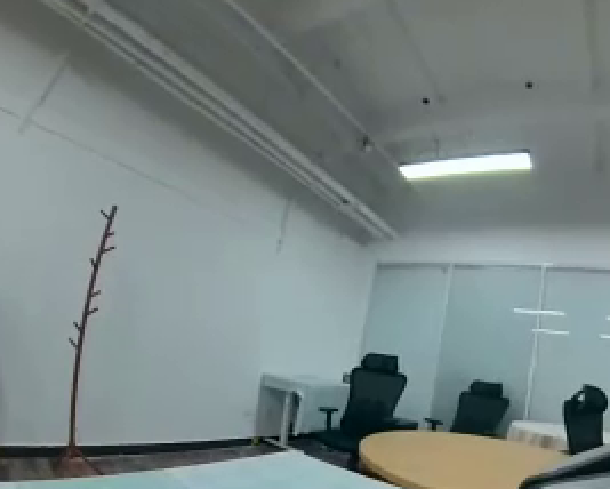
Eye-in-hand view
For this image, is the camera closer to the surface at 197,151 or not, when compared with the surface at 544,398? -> No
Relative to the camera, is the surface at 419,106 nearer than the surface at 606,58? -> No
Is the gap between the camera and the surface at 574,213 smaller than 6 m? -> Yes
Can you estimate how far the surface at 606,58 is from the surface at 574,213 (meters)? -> 1.72 m
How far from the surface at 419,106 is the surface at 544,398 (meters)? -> 3.30 m
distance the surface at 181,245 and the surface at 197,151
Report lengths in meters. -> 0.86 m
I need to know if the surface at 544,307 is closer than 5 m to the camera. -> Yes
